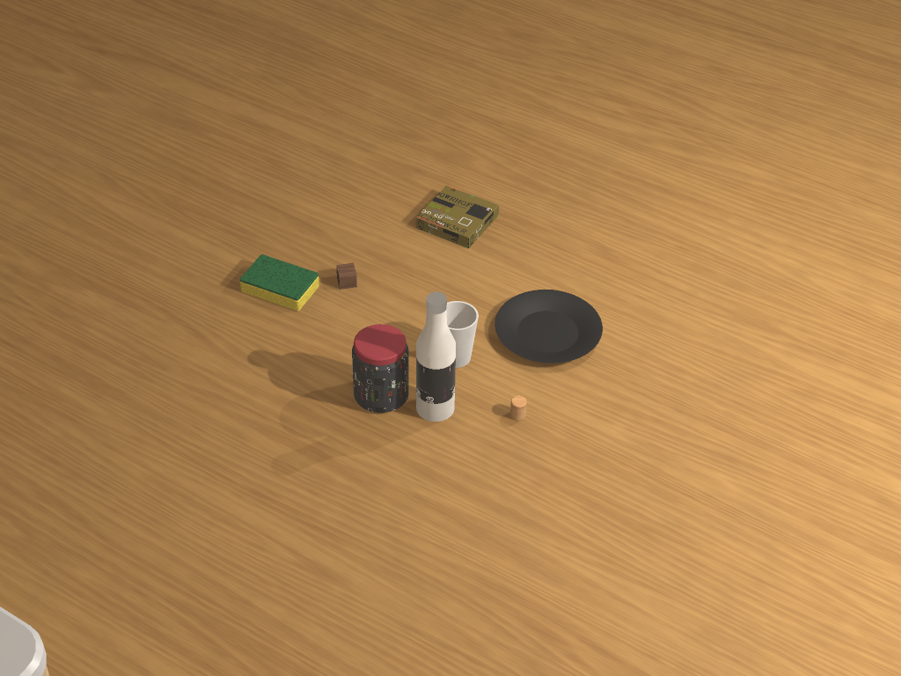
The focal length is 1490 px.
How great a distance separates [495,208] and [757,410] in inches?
24.34

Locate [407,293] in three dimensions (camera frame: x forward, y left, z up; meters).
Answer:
(2.537, 0.073, 0.076)

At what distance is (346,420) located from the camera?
2.32 metres

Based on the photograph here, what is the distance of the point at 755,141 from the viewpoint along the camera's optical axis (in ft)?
9.41

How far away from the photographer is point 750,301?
8.317 feet

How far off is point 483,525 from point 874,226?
3.270 ft

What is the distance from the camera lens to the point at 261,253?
2608mm

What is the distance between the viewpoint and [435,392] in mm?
2277

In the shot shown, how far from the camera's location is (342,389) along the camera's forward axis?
237.0 centimetres

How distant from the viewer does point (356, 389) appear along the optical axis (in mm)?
2319

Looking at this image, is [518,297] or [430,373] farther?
[518,297]

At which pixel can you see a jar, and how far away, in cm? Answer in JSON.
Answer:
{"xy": [380, 368], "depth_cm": 226.2}

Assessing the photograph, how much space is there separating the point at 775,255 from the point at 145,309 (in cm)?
109.3

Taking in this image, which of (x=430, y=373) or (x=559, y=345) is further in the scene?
(x=559, y=345)

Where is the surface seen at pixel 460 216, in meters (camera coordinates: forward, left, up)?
(2.649, -0.018, 0.216)

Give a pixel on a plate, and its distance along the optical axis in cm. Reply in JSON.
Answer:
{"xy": [548, 326], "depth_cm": 247.8}

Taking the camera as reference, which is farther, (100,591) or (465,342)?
(465,342)

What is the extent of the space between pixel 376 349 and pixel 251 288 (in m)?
0.35

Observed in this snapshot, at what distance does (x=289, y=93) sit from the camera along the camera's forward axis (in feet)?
9.71
